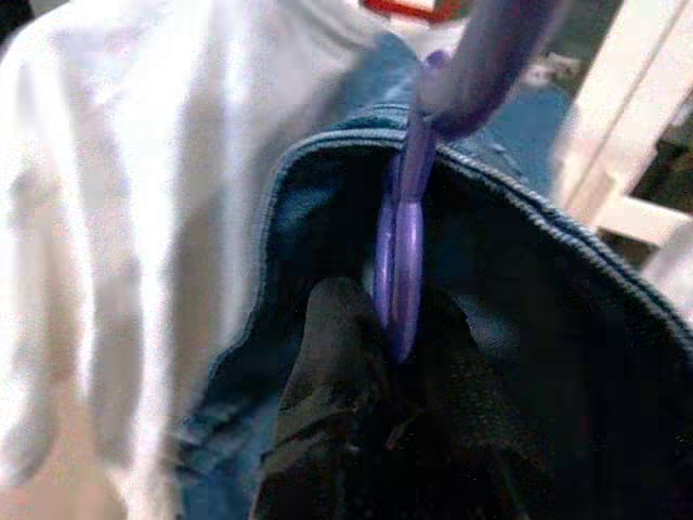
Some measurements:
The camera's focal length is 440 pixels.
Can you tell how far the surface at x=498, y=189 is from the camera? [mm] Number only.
69

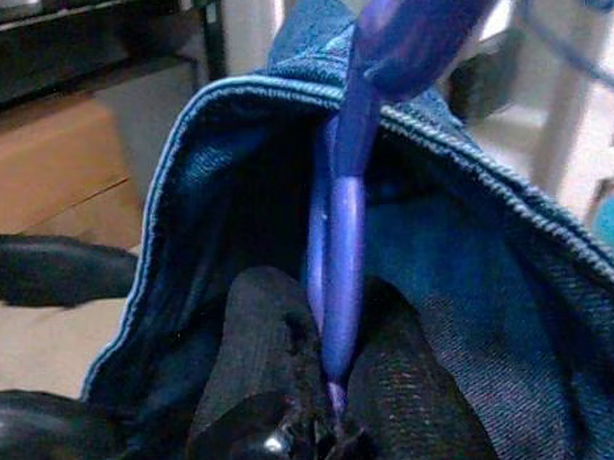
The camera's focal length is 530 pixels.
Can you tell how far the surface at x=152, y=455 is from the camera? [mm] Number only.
140

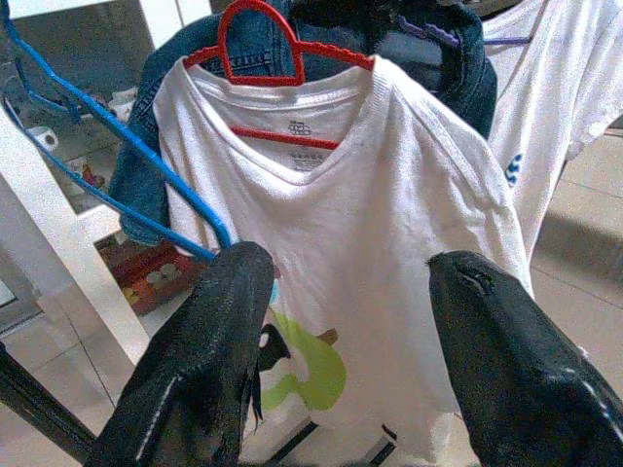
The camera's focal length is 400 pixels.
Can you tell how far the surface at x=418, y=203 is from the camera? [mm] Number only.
292

